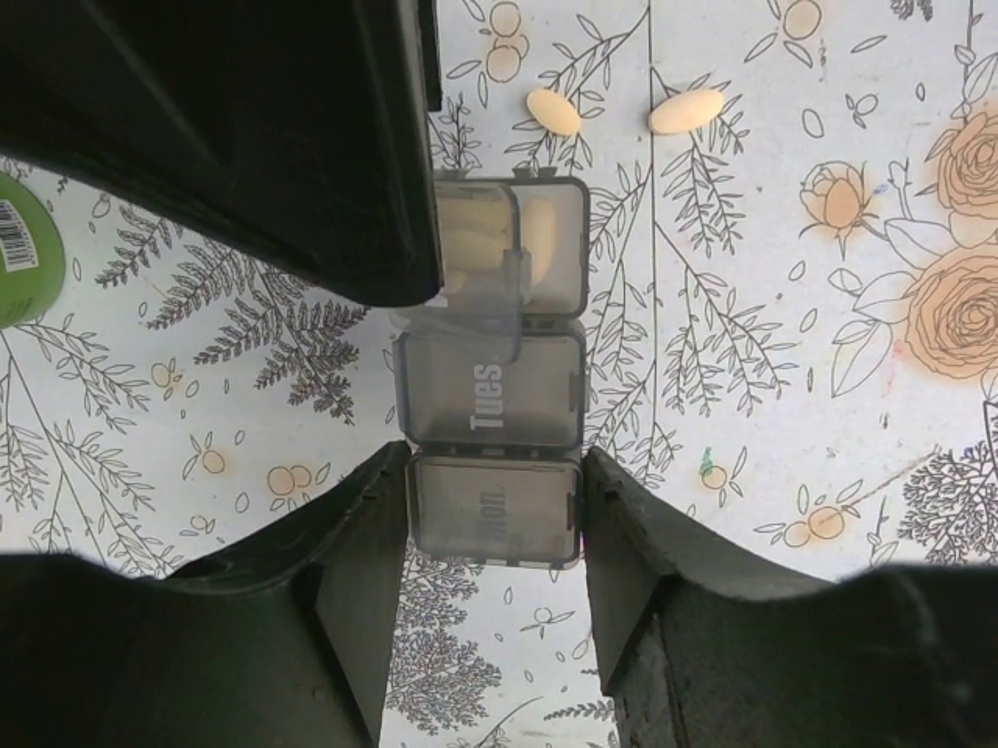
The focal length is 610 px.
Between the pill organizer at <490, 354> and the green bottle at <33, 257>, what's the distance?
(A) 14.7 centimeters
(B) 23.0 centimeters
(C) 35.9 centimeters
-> A
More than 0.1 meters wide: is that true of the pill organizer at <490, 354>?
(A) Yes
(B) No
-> B
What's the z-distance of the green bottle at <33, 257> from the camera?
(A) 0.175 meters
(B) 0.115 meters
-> A
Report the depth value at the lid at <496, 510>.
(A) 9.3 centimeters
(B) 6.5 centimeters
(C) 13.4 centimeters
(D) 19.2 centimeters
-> C
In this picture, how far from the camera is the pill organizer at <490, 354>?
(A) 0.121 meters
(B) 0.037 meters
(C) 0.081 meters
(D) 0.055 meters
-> A
